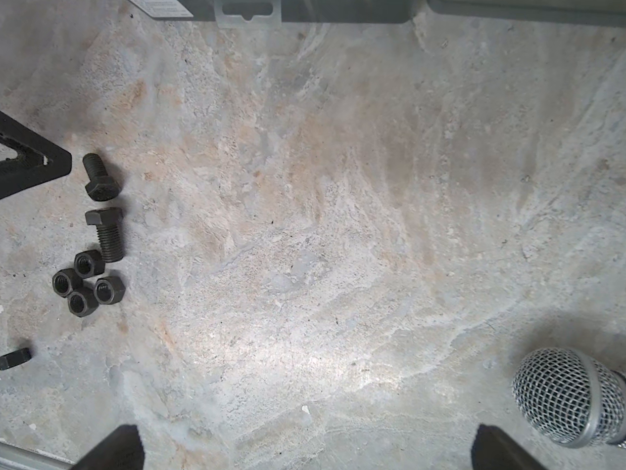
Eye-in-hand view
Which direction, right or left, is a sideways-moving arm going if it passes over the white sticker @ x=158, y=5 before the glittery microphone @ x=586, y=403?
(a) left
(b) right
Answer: b
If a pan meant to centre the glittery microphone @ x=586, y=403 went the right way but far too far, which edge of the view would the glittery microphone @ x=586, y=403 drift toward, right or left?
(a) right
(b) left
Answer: b
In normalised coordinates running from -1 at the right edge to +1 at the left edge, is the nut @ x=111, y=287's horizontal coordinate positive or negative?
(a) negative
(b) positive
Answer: b
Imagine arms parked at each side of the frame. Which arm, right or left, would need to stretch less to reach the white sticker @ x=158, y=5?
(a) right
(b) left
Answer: b
